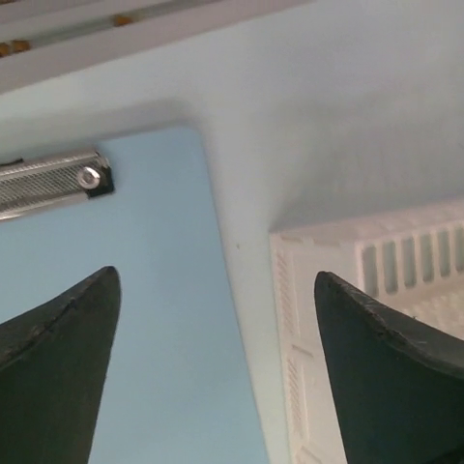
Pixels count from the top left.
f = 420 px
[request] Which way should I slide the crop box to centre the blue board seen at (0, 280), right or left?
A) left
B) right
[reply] A)
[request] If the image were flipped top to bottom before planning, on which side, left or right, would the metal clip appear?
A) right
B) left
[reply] B)
